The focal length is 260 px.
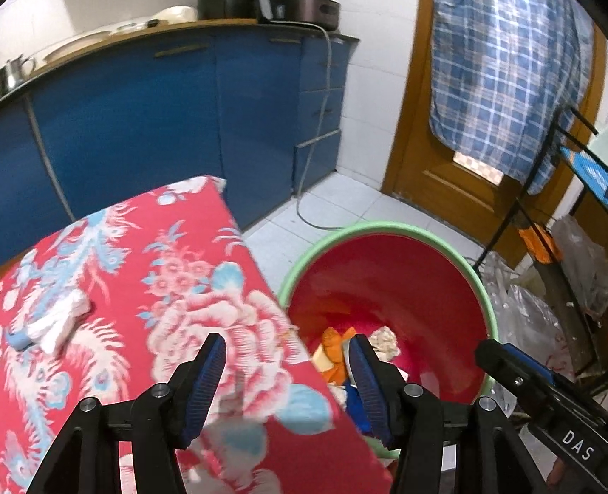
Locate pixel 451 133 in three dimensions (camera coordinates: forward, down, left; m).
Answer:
(0.940, -0.509, -0.644)

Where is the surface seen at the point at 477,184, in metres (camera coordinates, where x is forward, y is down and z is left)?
(1.017, -0.313, -0.815)

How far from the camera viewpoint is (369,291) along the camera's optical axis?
381 millimetres

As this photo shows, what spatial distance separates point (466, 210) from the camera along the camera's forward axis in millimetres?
1119

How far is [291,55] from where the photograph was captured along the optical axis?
73.1 cm

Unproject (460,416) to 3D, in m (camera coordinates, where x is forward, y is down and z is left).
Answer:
(0.061, 0.053, -0.052)

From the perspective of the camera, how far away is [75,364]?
13.9 cm

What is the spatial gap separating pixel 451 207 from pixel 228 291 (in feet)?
4.187

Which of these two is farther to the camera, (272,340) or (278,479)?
(272,340)

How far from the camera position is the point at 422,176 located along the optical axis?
3.876ft

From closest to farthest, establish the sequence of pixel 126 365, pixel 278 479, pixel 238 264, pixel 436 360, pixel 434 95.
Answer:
pixel 278 479, pixel 126 365, pixel 238 264, pixel 436 360, pixel 434 95

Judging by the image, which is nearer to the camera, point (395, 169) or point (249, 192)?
point (249, 192)

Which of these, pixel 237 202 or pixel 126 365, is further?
pixel 237 202

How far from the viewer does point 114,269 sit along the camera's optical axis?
8.39 inches

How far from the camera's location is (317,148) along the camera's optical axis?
1177 mm

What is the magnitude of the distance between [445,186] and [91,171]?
135.6 cm

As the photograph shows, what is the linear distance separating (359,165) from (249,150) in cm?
72.8

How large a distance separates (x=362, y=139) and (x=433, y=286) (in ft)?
3.723

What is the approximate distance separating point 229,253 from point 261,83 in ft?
2.340

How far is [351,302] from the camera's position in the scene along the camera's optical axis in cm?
40.4

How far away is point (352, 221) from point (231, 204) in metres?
0.547

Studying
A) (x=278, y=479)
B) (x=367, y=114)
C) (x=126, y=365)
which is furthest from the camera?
(x=367, y=114)

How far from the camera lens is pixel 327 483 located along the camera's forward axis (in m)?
0.111
